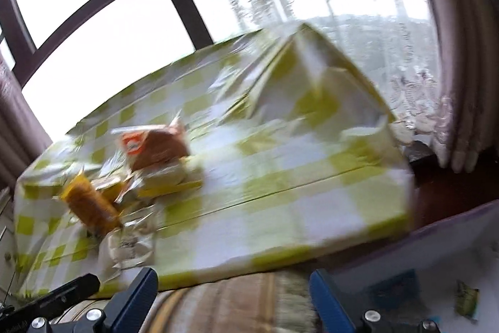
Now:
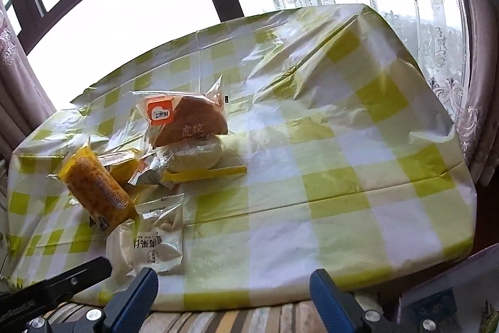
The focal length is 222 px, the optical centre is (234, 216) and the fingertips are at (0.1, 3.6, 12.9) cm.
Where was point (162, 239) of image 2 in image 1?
[138, 240]
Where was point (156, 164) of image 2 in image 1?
[134, 185]
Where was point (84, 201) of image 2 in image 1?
[81, 216]
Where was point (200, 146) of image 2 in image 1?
[165, 168]
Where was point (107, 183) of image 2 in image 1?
[98, 202]
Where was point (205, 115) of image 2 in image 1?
[168, 143]
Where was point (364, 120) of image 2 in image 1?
[303, 128]
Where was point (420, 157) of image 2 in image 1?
[351, 151]
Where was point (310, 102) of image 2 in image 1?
[260, 119]
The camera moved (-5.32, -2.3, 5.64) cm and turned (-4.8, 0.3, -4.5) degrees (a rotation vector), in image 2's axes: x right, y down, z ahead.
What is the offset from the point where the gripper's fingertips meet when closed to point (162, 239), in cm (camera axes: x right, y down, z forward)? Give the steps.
In image 1: (138, 240)
Lens distortion: too large to triangulate
Estimated depth ~ 20.5 cm
Right of the camera ~ -7.0 cm
Down from the camera ~ 2.2 cm
From the fingertips = (right, down, depth) - fingertips = (-7.0, 2.2, 20.5) - (0.1, 3.6, 12.9) = (-7.1, -1.4, 7.6) cm
Between the fingers? no
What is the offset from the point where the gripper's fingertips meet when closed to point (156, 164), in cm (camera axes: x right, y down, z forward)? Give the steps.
In image 1: (134, 185)
Lens distortion: too large to triangulate
Estimated depth ~ 25.6 cm
Right of the camera ~ -9.6 cm
Down from the camera ~ -6.4 cm
From the fingertips = (right, down, depth) - fingertips = (-9.6, -6.4, 25.6) - (0.1, 3.6, 12.9) = (-9.7, -10.0, 12.7) cm
Between the fingers? no
